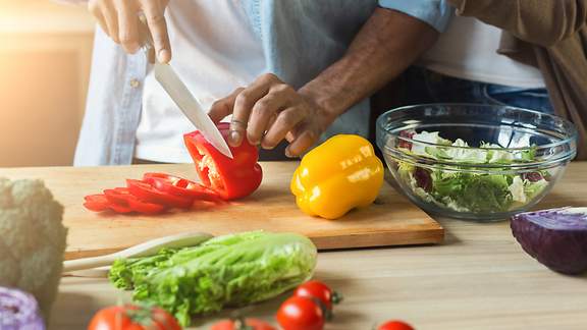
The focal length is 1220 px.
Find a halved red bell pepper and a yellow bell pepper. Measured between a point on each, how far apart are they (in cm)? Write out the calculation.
Halved red bell pepper: at (224, 166), depth ≈ 136.4 cm
Yellow bell pepper: at (337, 177), depth ≈ 131.5 cm
Offset in the image plane ≈ 12.5 cm
Depth offset = 136.4 − 131.5 = 4.9 cm
Straight-line distance = √(offset in the image plane² + depth offset²) = √(12.5² + 4.9²) = 13.4 cm
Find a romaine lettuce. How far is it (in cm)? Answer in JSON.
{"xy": [218, 272], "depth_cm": 107.5}
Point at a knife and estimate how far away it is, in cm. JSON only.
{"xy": [185, 100], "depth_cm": 133.9}
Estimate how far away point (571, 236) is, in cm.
115.9
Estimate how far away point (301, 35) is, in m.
1.616
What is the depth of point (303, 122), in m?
1.450
